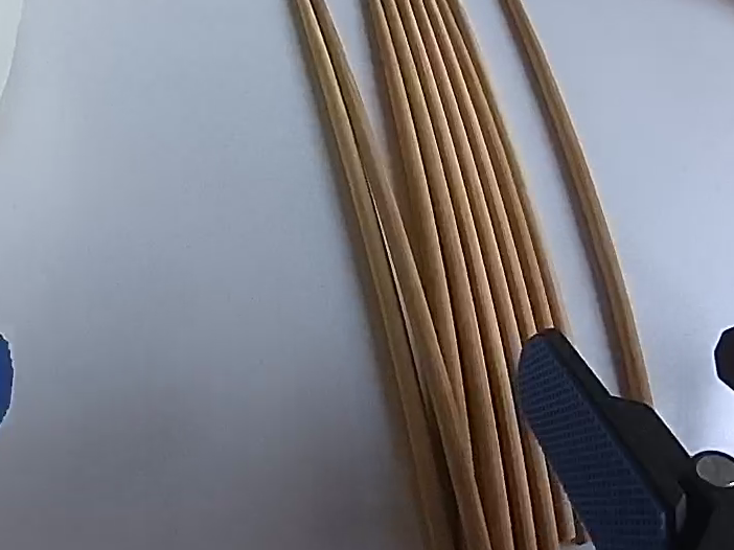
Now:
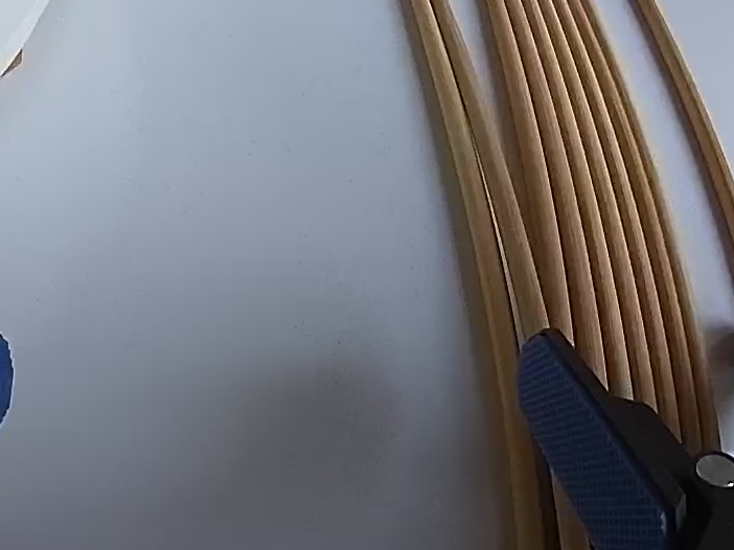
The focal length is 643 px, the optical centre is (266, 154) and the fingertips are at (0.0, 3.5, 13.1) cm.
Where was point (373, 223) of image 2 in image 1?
[287, 260]
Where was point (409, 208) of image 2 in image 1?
[317, 244]
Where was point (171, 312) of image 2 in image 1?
[131, 344]
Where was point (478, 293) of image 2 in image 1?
[376, 311]
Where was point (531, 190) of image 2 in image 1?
[418, 220]
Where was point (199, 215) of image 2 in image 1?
[147, 262]
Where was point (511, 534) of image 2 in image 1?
[416, 496]
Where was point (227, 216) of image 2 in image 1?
[170, 262]
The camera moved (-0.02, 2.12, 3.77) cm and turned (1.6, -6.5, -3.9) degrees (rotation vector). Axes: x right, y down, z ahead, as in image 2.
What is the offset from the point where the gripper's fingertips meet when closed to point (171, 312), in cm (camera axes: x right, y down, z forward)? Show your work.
In image 1: (131, 344)
Lens distortion: too large to triangulate
Estimated depth ≈ 14.5 cm
Right of the camera = (x − centre x) × depth ÷ focal length = (171 − 266) × 14.5 ÷ 643 = -2.1 cm
Down from the camera = (y − centre y) × depth ÷ focal length = (312 − 154) × 14.5 ÷ 643 = 3.6 cm
From the fingertips = (right, down, depth) − fingertips = (-2.1, 3.6, 14.5) − (0.0, 3.5, 13.1) = (-2.1, 0.1, 1.4) cm
Between the fingers? maybe
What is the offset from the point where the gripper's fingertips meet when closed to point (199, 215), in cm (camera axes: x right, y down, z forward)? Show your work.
In image 1: (147, 262)
Lens distortion: small
Corrected for the turn = (147, 262) rotated by (-1.6, 6.5, 3.9) degrees = (213, 273)
Parallax in y = 273 − 215 = 58 px
Pixels from centre = 273 − 154 = 119 px
Depth = (focal length × move down − pixels from centre × move ahead) ÷ parallax = (643 × 2.12 − 119 × 3.77) ÷ 58 = (1363.16 − 448.63) ÷ 58 = 914.53 ÷ 58 = 15.8 cm
Right of the camera = (x − centre x) × depth ÷ focal length = (199 − 266) × 15.8 ÷ 643 = -1.6 cm
Down from the camera = (y − centre y) × depth ÷ focal length = (215 − 154) × 15.8 ÷ 643 = 1.5 cm
From the fingertips = (right, down, depth) − fingertips = (-1.6, 1.5, 15.8) − (0.0, 3.5, 13.1) = (-1.6, -2.0, 2.7) cm
Between the fingers? no
